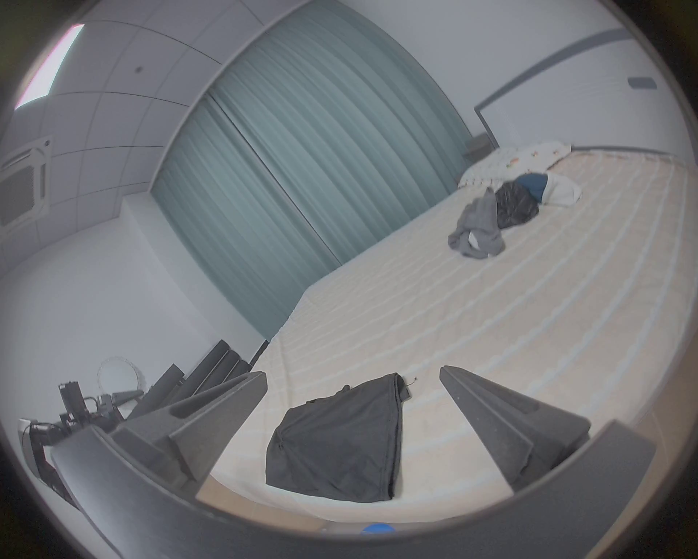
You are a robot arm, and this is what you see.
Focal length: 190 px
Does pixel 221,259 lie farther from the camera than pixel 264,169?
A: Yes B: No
A
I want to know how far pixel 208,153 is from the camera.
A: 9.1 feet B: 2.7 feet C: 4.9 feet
C
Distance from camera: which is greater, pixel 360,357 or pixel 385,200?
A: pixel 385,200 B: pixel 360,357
A
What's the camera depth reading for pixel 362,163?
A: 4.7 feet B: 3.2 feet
A
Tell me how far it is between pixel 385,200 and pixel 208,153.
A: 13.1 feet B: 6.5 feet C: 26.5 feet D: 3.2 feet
B
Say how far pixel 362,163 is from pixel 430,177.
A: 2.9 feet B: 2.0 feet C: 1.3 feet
B
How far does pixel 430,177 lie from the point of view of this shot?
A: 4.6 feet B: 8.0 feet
A
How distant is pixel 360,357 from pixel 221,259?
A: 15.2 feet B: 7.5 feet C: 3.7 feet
B
